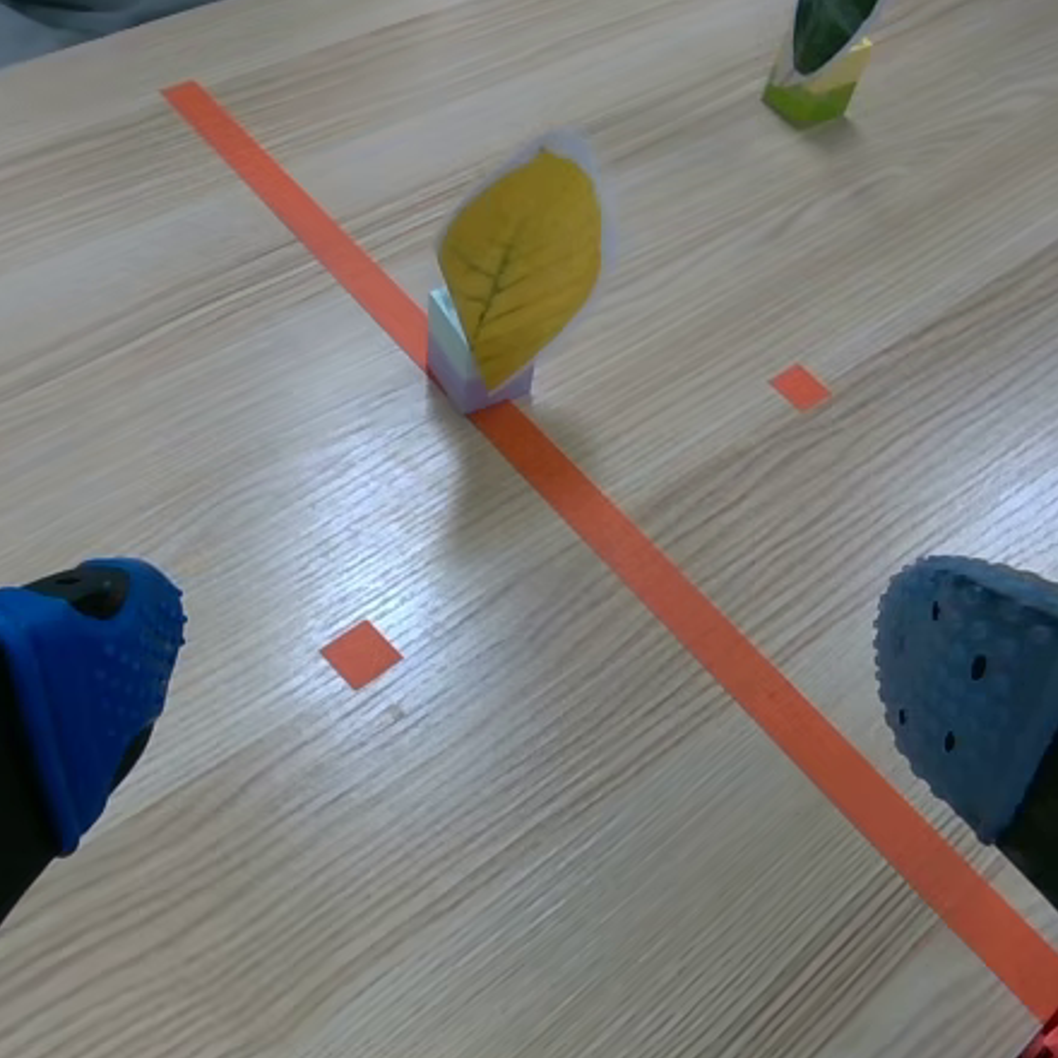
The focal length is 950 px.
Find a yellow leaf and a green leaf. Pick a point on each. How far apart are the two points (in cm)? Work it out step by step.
Yellow leaf: pixel (520, 260), depth ≈ 31.3 cm
Green leaf: pixel (833, 10), depth ≈ 44.9 cm
Offset in the image plane ≈ 23.0 cm
Depth offset = 44.9 − 31.3 = 13.6 cm
Straight-line distance = √(offset in the image plane² + depth offset²) = √(23.0² + 13.6²) = 26.7 cm
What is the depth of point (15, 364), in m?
0.375
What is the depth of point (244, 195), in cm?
43.3
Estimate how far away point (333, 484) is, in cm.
35.2
